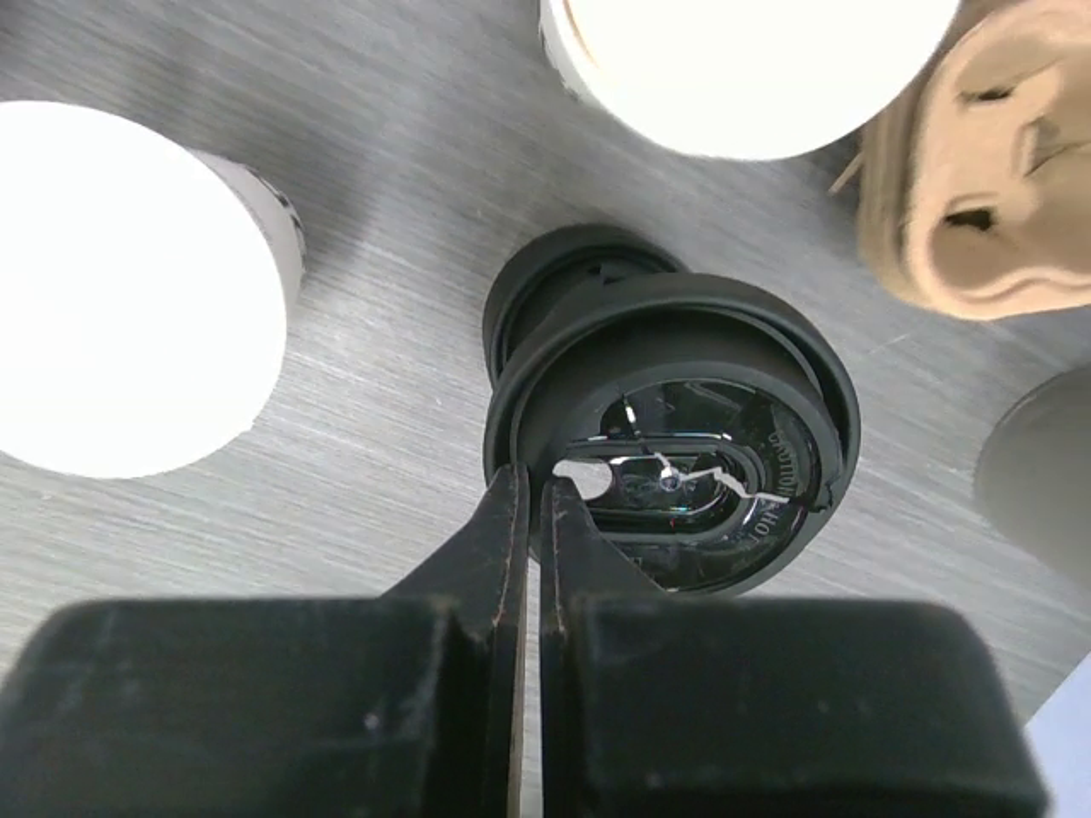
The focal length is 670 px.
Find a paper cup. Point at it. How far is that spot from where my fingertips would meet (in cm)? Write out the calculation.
Where the fingertips would meet: at (535, 489), depth ≈ 14.9 cm
Paper cup: at (154, 254), depth ≈ 15.7 cm
Ahead = object depth − fingertip depth = 15.7 − 14.9 = 0.8 cm
Right of the fingertips ≈ -9.1 cm
Down from the fingertips ≈ -5.4 cm
Distance = √(ahead² + right² + down²) = √(0.8² + (-9.1)² + (-5.4)²) = 10.6 cm
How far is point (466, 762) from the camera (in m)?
0.056
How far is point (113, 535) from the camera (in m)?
0.293
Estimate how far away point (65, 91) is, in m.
0.230
